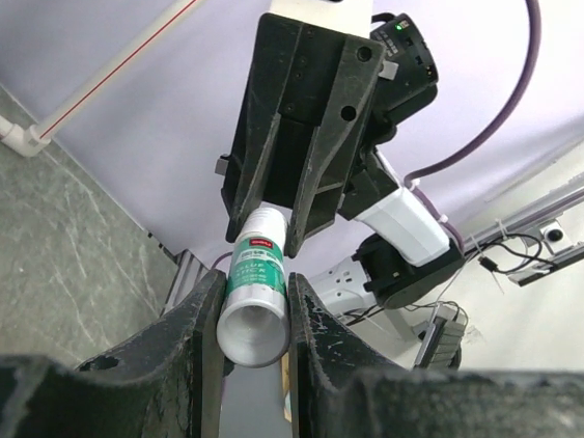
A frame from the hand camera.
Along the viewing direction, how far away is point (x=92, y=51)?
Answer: It's roughly 73.0cm from the lens.
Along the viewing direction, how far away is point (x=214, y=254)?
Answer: It's roughly 92.4cm from the lens.
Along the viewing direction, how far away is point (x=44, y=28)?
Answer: It's roughly 71.3cm from the lens.
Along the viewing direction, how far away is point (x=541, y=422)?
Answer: It's roughly 3.2cm from the lens.
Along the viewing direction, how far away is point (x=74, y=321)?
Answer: It's roughly 57.9cm from the lens.
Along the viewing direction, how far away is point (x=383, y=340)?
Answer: It's roughly 114.4cm from the lens.
